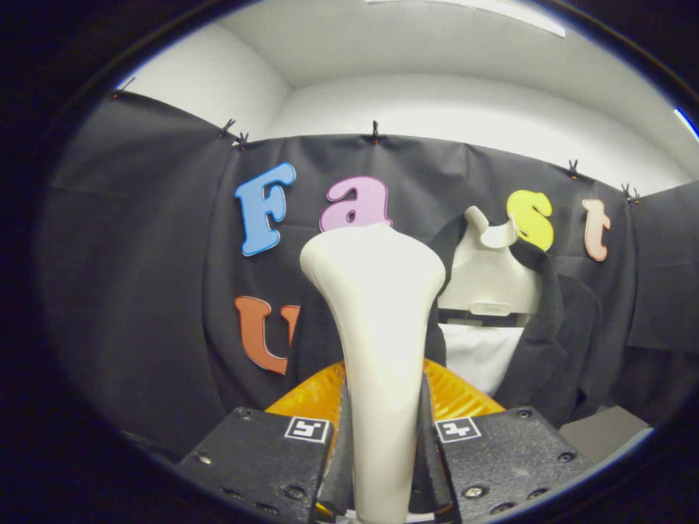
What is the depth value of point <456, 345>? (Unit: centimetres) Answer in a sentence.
Point <456, 345> sits about 19 cm away.
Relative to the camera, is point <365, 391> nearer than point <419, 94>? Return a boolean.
True
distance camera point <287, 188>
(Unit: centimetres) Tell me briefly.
About 68 cm.
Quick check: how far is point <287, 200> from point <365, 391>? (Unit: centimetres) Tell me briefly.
Around 67 cm, point to point.
